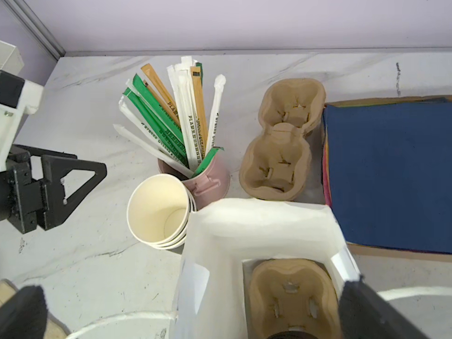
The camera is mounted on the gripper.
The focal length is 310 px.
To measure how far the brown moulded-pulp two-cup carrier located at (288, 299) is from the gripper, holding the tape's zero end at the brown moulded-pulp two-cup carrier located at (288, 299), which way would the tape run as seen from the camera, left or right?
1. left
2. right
1.

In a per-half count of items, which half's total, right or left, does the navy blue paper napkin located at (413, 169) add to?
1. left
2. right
2.

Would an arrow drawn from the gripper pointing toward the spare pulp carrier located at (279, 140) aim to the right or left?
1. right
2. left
1.

